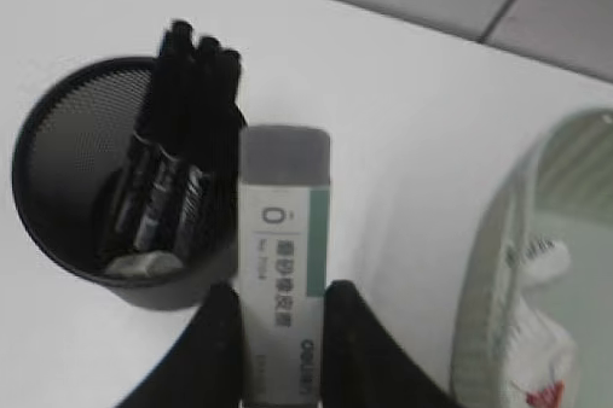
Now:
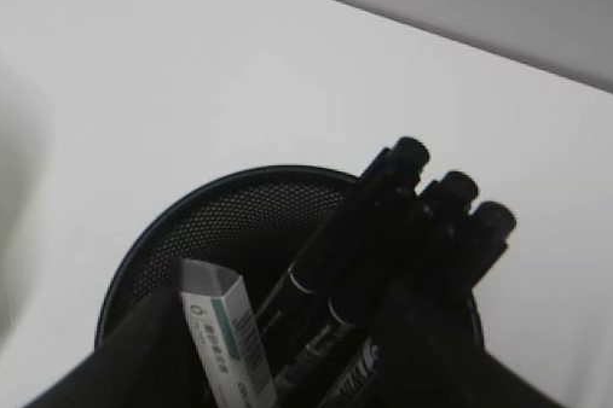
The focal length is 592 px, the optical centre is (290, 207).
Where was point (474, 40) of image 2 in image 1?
out of view
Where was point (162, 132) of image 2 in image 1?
[45, 57]
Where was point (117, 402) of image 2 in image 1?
on the gripper
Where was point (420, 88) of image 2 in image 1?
[249, 12]
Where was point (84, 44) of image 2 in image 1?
out of view
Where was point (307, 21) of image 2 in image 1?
out of view
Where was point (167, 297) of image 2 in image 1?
on the gripper
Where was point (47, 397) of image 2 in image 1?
on the gripper
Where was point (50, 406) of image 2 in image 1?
on the gripper
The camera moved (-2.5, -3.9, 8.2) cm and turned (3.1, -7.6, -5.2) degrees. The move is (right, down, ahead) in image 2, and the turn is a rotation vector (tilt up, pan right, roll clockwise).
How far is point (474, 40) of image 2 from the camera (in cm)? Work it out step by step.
Same point in image 1: out of view, so can't triangulate
Depth by eye ≈ 27.0 cm
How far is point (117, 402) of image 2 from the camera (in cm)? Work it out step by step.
Same point in image 1: it moves with the camera, so can't triangulate
Depth by eye ≈ 7.8 cm
